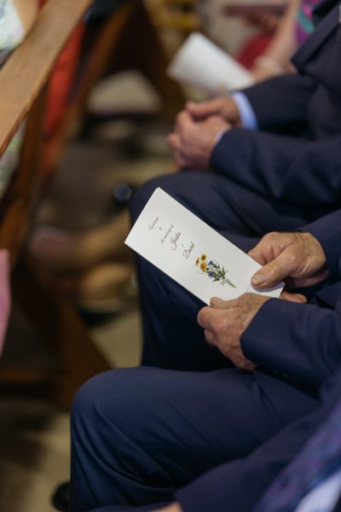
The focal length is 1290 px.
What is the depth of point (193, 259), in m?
1.527
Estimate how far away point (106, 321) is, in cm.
225.7
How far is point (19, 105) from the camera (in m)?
1.630
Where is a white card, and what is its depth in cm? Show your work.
Location: (192, 252)
Endpoints: (139, 216), (277, 296)
Apparent size = √((277 − 139)² + (296 − 216)²) = 160 px
True size ≈ 19.0 cm
Depth = focal length × true size ÷ apparent size = 1290 × 19.0 ÷ 160 = 153.2 cm
